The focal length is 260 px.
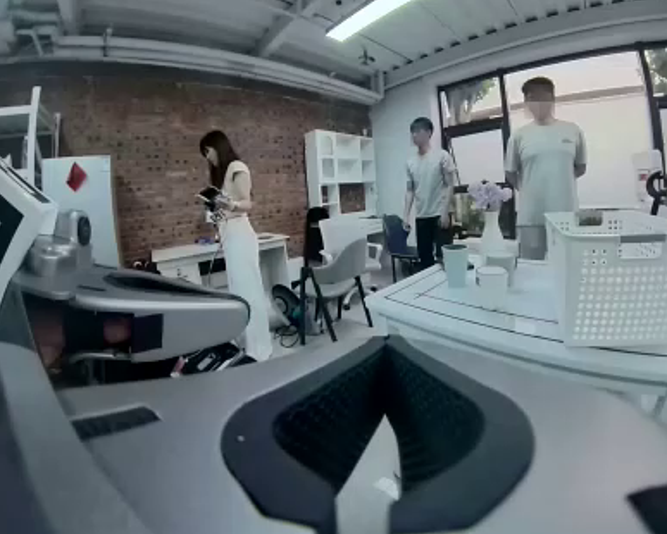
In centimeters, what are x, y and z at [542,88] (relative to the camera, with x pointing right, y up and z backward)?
(116.5, 99.2, -94.3)

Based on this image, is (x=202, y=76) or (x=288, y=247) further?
(x=288, y=247)

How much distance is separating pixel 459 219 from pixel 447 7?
2.668 meters

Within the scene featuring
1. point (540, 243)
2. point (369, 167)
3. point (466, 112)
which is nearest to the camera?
point (540, 243)

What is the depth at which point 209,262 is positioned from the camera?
99.78 inches

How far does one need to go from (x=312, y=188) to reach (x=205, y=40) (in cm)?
211.8

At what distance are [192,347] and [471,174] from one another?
11.910ft

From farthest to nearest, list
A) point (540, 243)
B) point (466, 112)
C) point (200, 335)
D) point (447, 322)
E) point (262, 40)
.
point (466, 112) → point (262, 40) → point (540, 243) → point (447, 322) → point (200, 335)

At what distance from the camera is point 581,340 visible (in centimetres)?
33.3

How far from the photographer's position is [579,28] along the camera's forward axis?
108.8cm

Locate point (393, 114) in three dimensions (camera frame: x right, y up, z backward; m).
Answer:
(0.824, 2.234, -3.316)

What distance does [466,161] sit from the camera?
2974 mm

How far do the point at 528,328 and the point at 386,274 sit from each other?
9.755 feet

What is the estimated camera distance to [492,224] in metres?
0.838

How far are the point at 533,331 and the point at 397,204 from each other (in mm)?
3484

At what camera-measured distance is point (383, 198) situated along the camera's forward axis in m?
3.885

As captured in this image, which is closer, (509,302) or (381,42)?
(509,302)

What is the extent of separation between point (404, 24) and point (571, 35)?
1.828m

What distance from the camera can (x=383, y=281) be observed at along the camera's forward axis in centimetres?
316.1

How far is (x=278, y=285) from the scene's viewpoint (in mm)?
2396

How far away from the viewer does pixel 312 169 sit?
120.45 inches

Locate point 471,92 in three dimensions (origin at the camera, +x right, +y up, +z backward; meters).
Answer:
(1.752, 2.278, -2.580)

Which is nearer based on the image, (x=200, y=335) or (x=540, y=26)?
(x=200, y=335)
